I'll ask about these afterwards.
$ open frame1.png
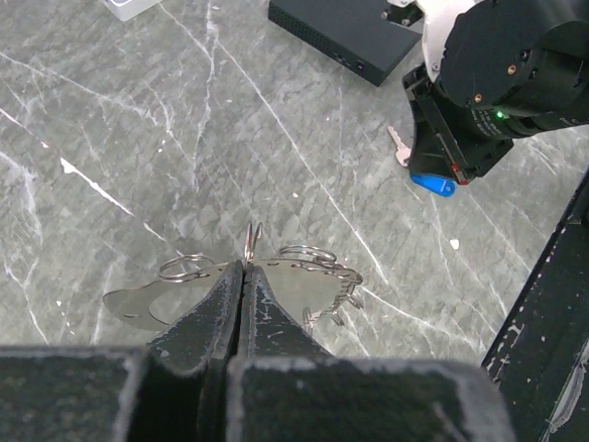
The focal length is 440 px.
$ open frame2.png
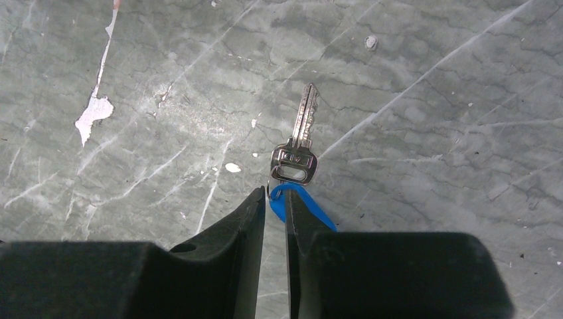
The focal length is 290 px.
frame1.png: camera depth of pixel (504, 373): 38.6 centimeters.
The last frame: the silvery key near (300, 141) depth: 15.1 centimeters.
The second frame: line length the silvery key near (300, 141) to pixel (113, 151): 10.8 centimeters.
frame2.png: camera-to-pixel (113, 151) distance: 16.5 centimeters.
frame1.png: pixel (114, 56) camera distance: 47.5 centimeters.
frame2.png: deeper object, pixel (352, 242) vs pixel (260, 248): Pixel (260, 248).
